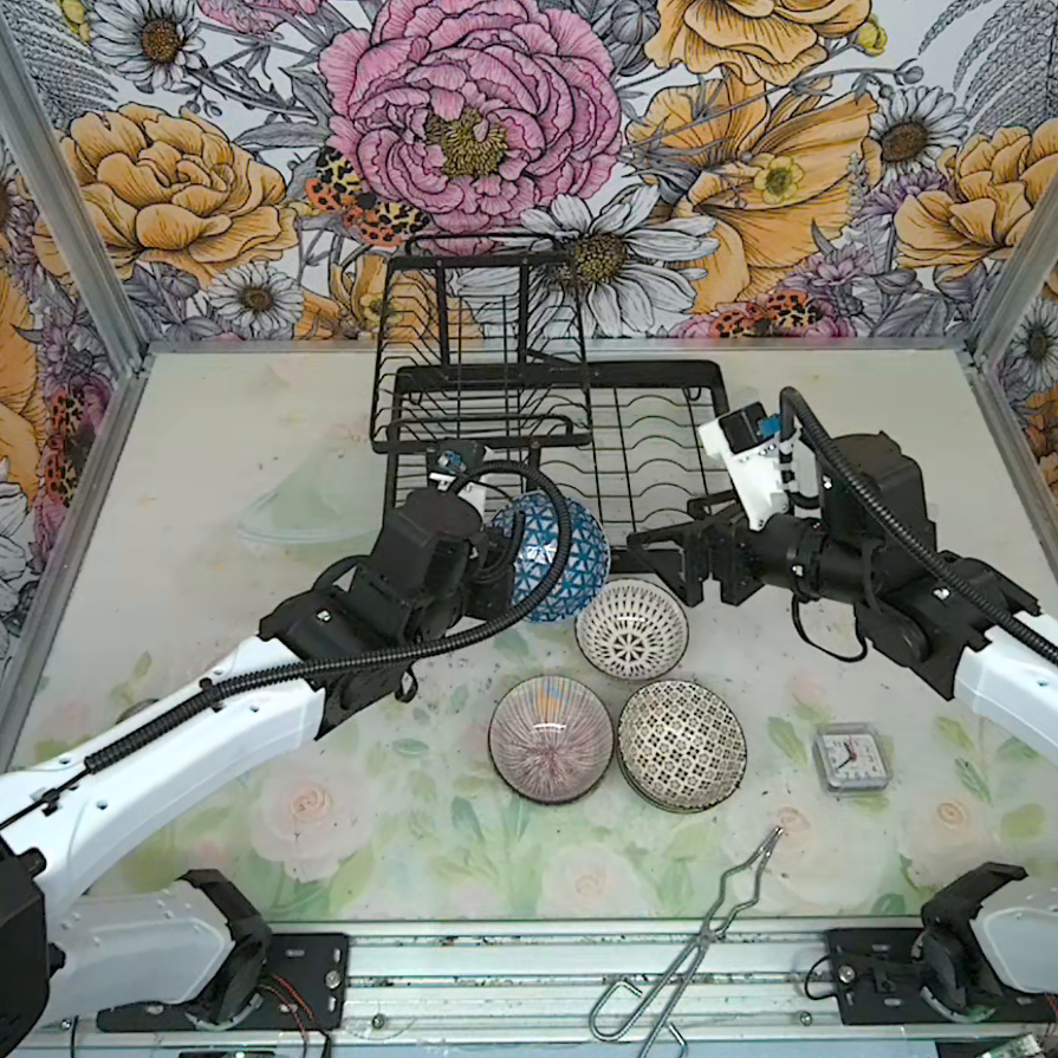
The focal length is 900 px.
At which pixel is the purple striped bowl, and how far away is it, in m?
(551, 739), 0.867 m
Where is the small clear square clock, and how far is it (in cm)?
(851, 759), 85.8 cm
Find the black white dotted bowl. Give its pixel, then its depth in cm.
(682, 747), 85.8 cm
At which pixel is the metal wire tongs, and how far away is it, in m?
(654, 995), 0.750 m
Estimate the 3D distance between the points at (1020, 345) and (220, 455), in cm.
106.4
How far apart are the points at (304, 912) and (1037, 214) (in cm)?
112.8
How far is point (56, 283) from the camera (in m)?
1.093
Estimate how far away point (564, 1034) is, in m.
0.735
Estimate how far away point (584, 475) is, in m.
1.074
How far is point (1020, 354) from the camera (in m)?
1.214
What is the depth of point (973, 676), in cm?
54.7
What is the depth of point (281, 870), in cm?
81.2
